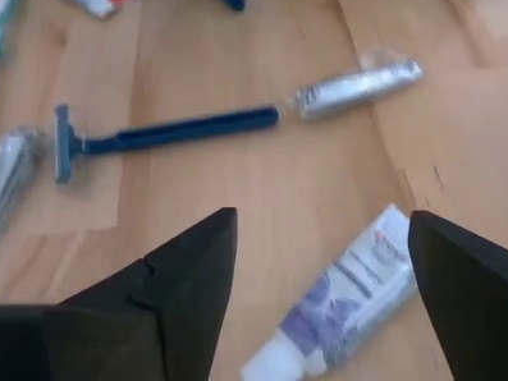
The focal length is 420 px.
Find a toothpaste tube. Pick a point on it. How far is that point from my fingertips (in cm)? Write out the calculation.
Where the fingertips would meet: at (331, 223), depth ~ 10.9 cm
Toothpaste tube: at (365, 285), depth ~ 16.3 cm
Ahead = object depth - fingertip depth = 16.3 - 10.9 = 5.4 cm
Right of the fingertips ~ 1.9 cm
Down from the fingertips ~ 3.4 cm
Distance = sqrt(ahead**2 + right**2 + down**2) = sqrt(5.4**2 + 1.9**2 + 3.4**2) = 6.7 cm
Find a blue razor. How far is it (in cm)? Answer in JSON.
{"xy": [260, 118], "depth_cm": 22.2}
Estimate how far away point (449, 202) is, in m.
0.202
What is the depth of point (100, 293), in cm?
6.3
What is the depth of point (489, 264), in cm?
7.2
